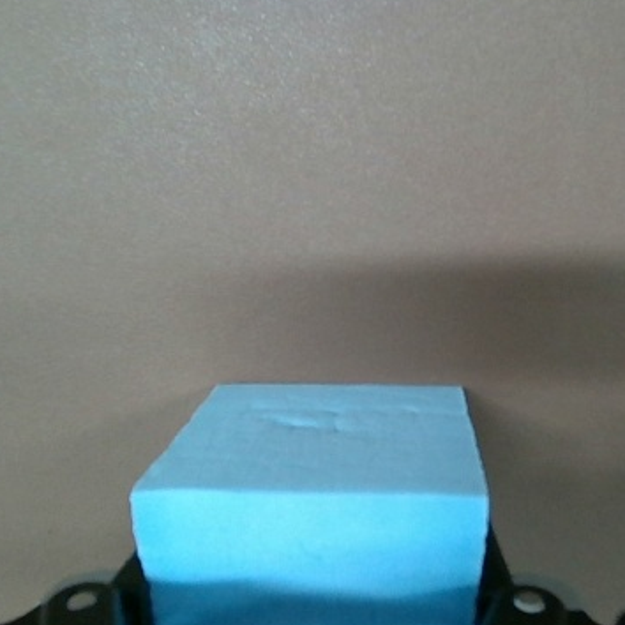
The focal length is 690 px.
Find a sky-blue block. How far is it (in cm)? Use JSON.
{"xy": [311, 518], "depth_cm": 11.7}
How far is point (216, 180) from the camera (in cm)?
16.7
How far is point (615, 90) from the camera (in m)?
0.158
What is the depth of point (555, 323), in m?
0.167
